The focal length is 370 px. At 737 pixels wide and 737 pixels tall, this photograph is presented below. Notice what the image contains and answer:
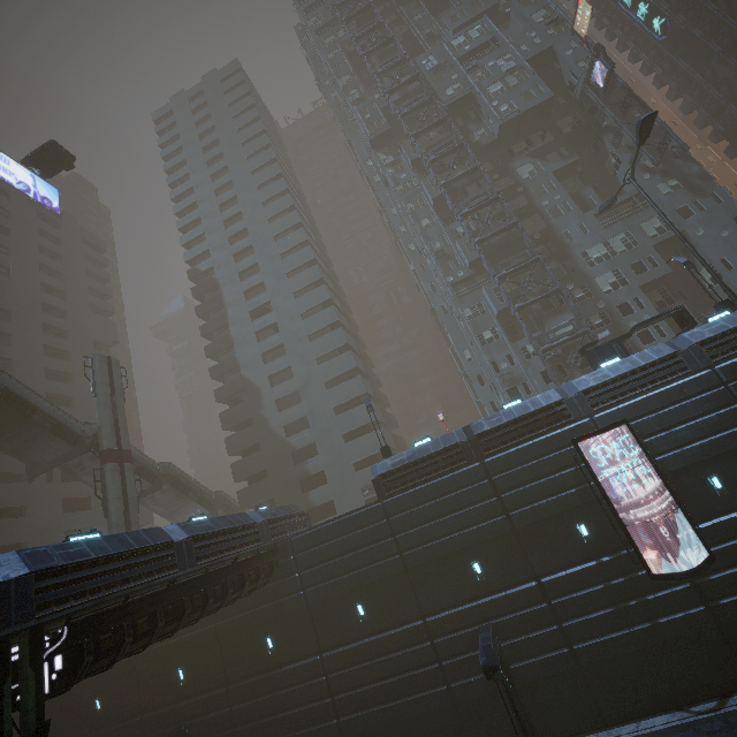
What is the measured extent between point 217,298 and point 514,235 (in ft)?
116

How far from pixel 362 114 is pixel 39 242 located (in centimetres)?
4410

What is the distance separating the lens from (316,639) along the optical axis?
20.0m

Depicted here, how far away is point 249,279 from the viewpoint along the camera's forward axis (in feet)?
151

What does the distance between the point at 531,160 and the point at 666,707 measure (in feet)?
144

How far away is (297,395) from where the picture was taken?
132 ft

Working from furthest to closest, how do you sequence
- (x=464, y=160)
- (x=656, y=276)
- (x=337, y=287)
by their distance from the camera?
1. (x=337, y=287)
2. (x=464, y=160)
3. (x=656, y=276)

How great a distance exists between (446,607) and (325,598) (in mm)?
6513

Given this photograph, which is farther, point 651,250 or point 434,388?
point 434,388

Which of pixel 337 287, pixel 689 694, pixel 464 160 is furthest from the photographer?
pixel 337 287

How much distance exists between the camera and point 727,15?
128 ft

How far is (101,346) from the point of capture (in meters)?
49.7

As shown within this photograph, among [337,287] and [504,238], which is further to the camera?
[337,287]

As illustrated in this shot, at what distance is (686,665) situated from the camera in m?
15.6

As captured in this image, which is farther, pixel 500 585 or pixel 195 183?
pixel 195 183

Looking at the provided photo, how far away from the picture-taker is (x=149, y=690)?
861 inches

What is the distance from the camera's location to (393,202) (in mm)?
46688

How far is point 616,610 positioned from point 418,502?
983cm

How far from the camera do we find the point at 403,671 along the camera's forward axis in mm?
18469

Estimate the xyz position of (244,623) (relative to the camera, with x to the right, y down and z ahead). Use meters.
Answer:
(-7.09, 14.60, 21.09)

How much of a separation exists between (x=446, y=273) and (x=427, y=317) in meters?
30.4

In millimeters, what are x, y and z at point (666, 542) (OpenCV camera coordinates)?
(13543, 7937, 16766)

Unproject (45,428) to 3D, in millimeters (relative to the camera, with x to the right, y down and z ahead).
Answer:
(-22448, 4202, 25609)
